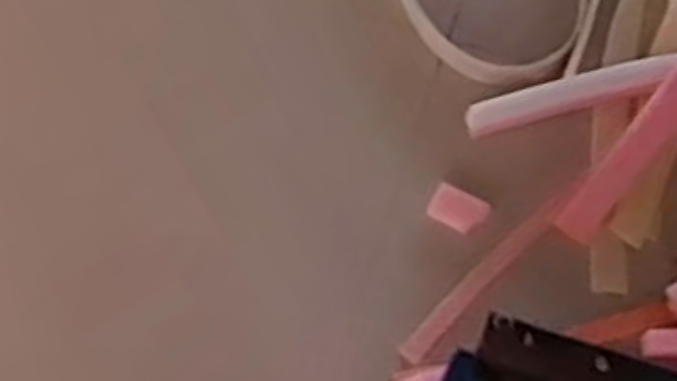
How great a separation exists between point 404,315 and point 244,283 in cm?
23.6

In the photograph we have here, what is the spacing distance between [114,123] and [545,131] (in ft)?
2.128

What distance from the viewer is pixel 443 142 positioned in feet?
5.451

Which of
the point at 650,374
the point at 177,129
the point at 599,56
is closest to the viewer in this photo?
the point at 650,374

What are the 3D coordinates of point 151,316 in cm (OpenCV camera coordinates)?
(-27.5, 18.5, 158.8)

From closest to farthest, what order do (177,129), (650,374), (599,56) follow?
1. (650,374)
2. (177,129)
3. (599,56)

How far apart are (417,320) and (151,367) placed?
1.286 ft

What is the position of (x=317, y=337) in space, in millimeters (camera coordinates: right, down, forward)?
(-32, 211, 1573)

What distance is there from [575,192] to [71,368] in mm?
776

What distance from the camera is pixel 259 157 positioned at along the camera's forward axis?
158.5 centimetres

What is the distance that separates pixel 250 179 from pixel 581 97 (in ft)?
1.650

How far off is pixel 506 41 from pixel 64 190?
30.75 inches

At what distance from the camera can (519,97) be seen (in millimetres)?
1649

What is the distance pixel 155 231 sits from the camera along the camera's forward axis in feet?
5.163

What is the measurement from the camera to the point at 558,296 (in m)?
1.617

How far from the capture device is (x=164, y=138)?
60.93 inches

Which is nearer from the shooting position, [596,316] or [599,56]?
[596,316]

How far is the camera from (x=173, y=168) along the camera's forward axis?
1.555 m

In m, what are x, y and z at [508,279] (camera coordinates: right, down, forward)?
(0.246, 0.129, 1.608)

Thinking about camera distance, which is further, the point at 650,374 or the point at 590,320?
the point at 590,320

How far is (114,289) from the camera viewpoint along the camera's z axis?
5.213ft

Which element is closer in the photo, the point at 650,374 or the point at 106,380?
the point at 650,374

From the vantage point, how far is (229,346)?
5.179 feet
